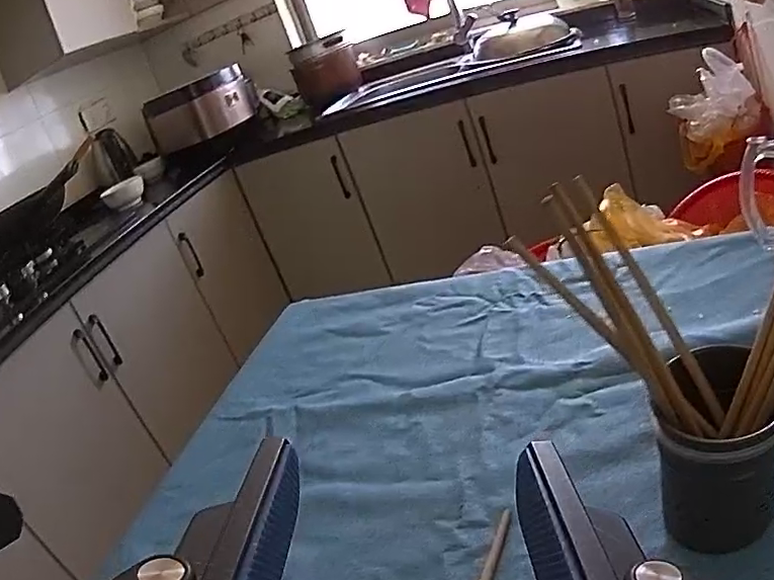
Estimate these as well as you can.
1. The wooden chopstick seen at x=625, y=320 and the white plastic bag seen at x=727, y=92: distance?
42.1 inches
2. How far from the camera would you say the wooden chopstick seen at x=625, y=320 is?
12.2 inches
